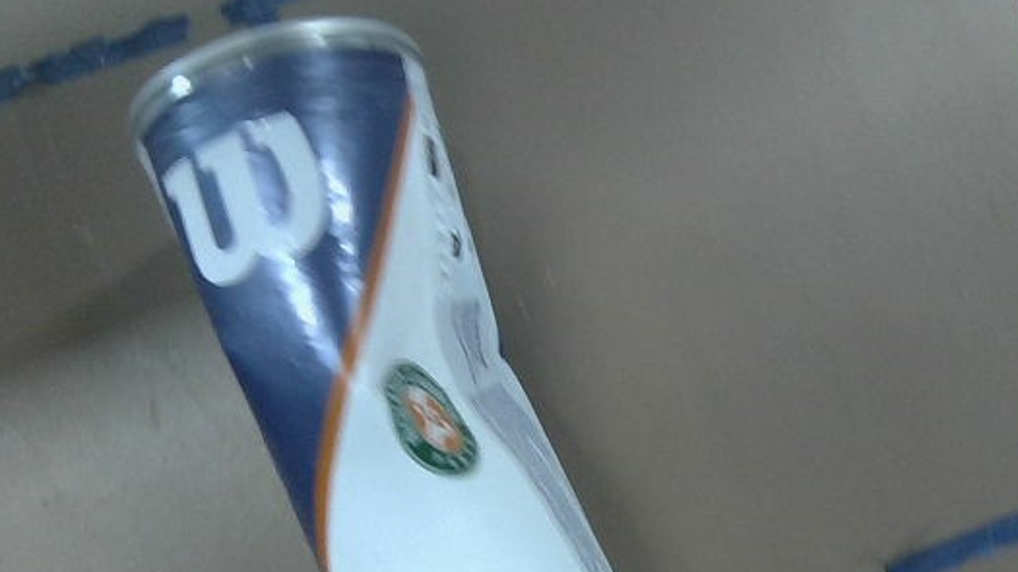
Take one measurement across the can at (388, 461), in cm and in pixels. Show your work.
Real size ~ 6.3 cm
Endpoints: (291, 500), (530, 405)
Size in pixels = sqrt((530 - 291)**2 + (500 - 405)**2) = 257 px
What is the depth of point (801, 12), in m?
0.289
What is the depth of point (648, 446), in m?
0.280
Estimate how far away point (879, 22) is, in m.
0.291
